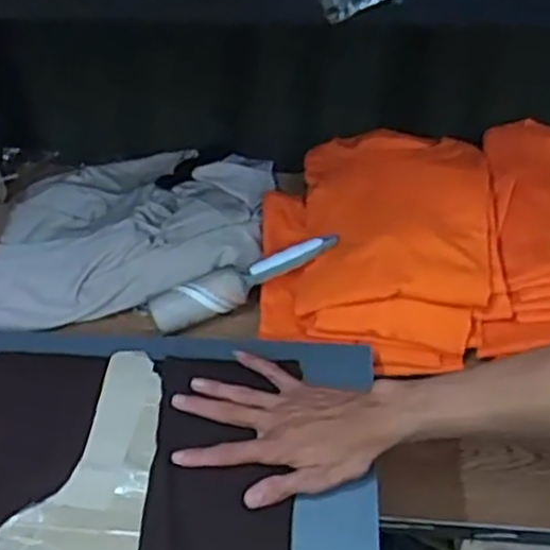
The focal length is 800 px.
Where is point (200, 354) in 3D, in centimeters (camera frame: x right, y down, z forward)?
(-7.6, 8.1, 80.3)

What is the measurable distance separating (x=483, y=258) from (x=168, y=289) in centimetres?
34.2

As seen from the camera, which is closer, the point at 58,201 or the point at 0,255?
the point at 0,255

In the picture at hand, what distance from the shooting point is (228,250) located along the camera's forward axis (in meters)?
0.921

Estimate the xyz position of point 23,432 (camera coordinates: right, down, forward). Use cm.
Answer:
(-25.0, 15.7, 77.4)

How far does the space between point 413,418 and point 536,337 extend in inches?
10.10

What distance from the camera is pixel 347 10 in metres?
0.475

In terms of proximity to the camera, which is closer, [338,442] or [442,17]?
[442,17]

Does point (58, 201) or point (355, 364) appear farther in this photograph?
point (58, 201)

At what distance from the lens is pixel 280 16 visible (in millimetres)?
539

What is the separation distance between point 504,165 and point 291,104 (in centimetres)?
26.4

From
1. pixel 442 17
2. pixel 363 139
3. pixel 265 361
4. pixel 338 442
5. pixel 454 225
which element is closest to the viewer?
pixel 442 17

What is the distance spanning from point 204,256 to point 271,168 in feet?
0.713

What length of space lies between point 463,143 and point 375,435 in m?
0.440

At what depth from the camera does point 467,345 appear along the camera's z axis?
852 mm

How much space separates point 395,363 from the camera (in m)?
0.856

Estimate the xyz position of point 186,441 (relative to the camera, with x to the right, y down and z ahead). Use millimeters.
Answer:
(-83, 155, 734)

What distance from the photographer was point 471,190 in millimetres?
910

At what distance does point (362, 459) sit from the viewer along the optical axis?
2.270 feet

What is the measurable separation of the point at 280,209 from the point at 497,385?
17.58 inches

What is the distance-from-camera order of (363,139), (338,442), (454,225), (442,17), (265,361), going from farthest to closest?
(363,139) → (454,225) → (265,361) → (338,442) → (442,17)

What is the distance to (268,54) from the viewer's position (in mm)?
914

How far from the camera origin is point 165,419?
0.750 meters
